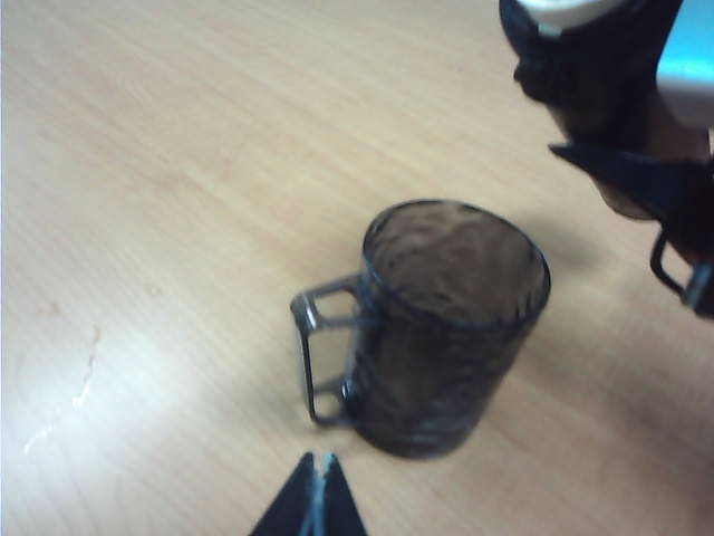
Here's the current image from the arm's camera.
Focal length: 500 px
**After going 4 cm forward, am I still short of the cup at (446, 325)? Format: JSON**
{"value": true}

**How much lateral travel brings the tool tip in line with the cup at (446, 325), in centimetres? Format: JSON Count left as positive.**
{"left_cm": -3.6}

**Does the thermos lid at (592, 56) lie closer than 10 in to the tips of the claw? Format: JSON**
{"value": true}

